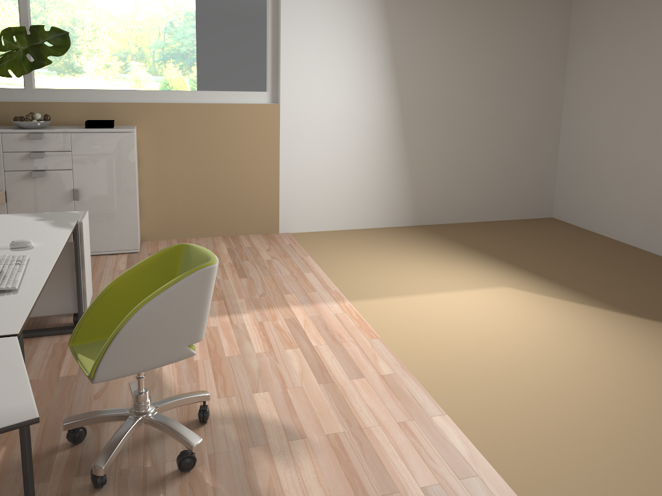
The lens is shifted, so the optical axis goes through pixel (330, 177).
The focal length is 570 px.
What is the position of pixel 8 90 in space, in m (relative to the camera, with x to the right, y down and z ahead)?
(-2.79, -0.76, 4.92)

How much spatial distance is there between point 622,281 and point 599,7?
2983 millimetres

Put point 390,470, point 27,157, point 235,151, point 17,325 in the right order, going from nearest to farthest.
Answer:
point 17,325, point 390,470, point 27,157, point 235,151

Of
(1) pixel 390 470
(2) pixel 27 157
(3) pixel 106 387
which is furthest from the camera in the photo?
(2) pixel 27 157

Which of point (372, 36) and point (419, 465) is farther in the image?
point (372, 36)

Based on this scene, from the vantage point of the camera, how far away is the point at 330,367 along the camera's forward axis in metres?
3.10

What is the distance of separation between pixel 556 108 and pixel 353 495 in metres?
5.38

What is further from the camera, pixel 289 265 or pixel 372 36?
pixel 372 36

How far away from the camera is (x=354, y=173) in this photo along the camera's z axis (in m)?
5.90

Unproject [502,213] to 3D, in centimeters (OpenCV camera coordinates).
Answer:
(197, 41, 652)

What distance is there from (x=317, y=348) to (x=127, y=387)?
3.46 ft

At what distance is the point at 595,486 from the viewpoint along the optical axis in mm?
2232

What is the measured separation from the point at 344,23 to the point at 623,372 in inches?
152

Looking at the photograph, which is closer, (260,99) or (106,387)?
(106,387)

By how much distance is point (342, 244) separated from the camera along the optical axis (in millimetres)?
5445

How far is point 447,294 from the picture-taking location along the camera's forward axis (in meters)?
4.21

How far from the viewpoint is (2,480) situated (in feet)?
7.19

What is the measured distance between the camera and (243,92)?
18.1 ft

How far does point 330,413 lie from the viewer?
8.78ft

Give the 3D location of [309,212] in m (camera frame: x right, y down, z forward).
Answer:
(-0.22, 0.35, 5.83)

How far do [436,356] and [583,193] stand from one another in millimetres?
3783

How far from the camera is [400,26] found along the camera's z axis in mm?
5769

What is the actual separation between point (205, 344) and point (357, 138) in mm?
3033
